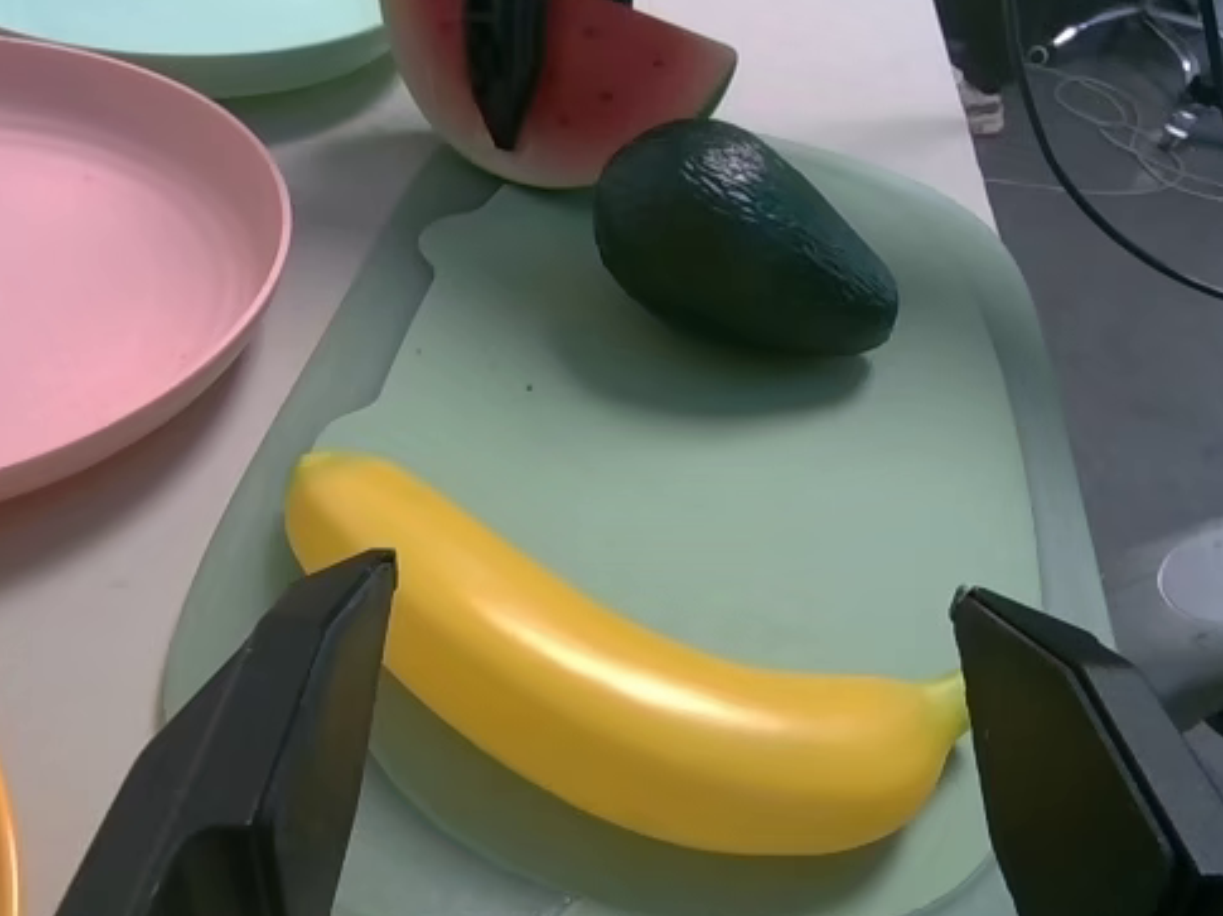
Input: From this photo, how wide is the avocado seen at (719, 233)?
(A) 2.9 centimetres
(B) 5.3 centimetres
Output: (B) 5.3 centimetres
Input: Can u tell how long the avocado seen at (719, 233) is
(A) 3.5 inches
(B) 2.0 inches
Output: (A) 3.5 inches
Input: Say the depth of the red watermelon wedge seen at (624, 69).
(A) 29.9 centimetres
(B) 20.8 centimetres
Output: (A) 29.9 centimetres
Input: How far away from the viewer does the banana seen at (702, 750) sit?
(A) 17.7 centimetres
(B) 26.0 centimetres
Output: (A) 17.7 centimetres
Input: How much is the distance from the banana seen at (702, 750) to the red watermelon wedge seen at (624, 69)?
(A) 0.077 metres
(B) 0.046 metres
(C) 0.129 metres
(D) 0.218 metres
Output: (D) 0.218 metres
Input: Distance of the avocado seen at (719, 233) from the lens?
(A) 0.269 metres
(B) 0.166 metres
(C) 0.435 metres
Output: (A) 0.269 metres
